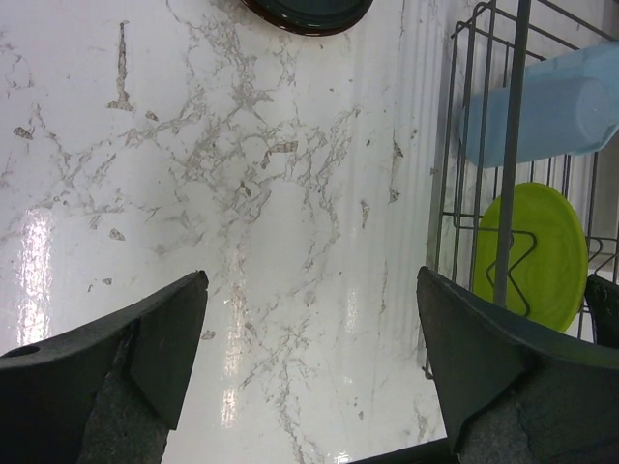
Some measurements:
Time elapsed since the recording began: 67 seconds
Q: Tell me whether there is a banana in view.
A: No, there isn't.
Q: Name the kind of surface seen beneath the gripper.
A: A white, marble-patterned surface with grey veins
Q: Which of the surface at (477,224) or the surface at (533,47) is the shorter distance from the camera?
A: The surface at (477,224)
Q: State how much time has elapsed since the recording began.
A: 67 seconds have elapsed since the recording began.
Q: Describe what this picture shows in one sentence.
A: A gripper's two dark fingers are above a white marble-patterned surface, with a dark wire rack holding a light blue cup and a green plate-like item on the right and part of a round black object at the top.
